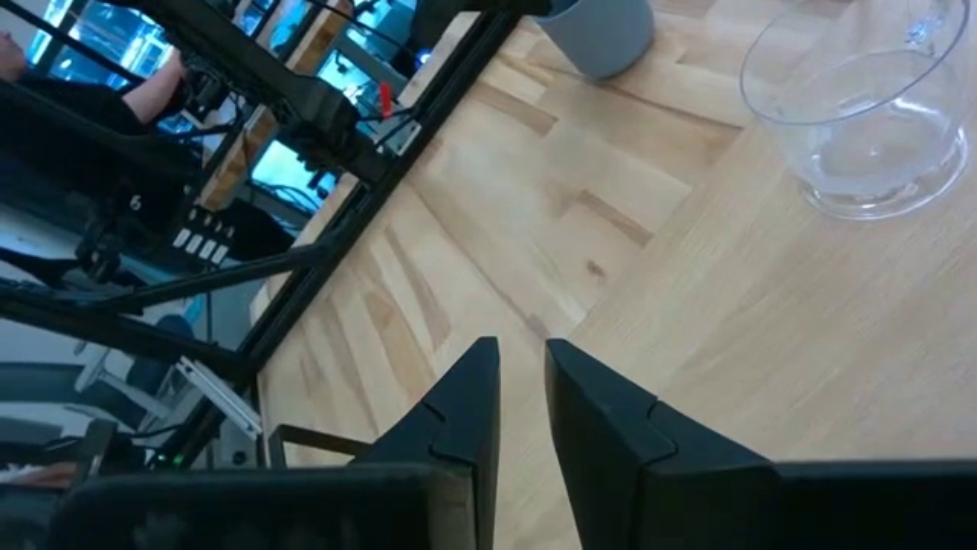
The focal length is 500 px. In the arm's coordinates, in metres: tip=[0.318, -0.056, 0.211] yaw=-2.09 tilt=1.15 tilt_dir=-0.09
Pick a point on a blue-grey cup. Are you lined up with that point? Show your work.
Blue-grey cup: at (602, 29)
Going straight down, the gripper lands at: (785, 489)
Gap right in the image ~ -0.020 m
Gap up in the image ~ 0.368 m
Image right, in the arm's axes = (cos(yaw), sin(yaw)) = (cos(-2.09), sin(-2.09)) = (-0.496, -0.868)
Image up, in the arm's axes = (-sin(yaw), cos(yaw)) = (0.868, -0.496)
Move = gap right * image right + gap up * image up = -0.020 * (-0.496, -0.868) + 0.368 * (0.868, -0.496) = (0.329, -0.165) m
Goal = tip + move = (0.318, -0.056) + (0.329, -0.165) = (0.647, -0.221) m
Distance to move = sqrt(0.329**2 + (-0.165)**2) = 0.368 m
Lined up (within 0.02 m)? 0.368 >= 0.02, so no
